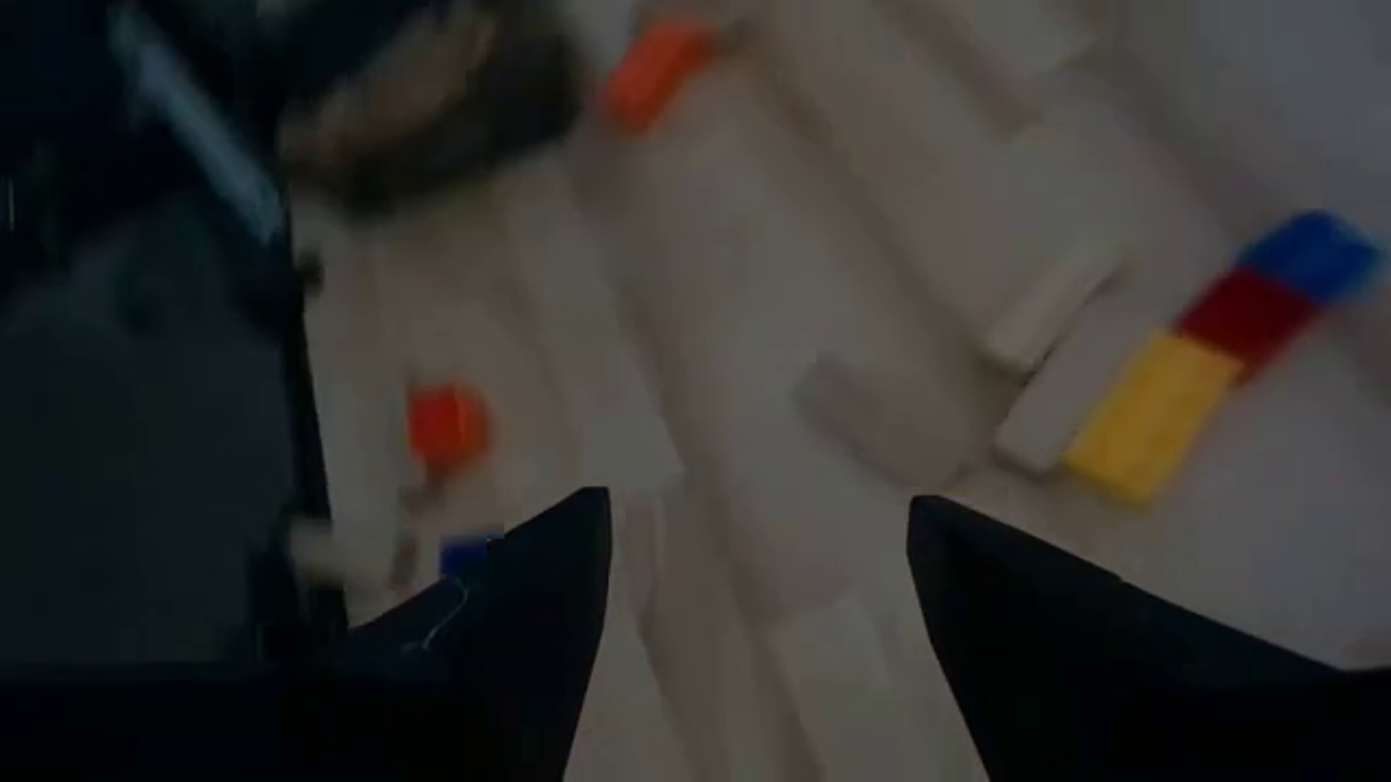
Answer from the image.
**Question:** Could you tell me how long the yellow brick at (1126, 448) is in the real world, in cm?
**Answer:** 6.5 centimeters.

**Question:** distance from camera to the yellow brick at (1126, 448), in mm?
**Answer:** 259 millimeters.

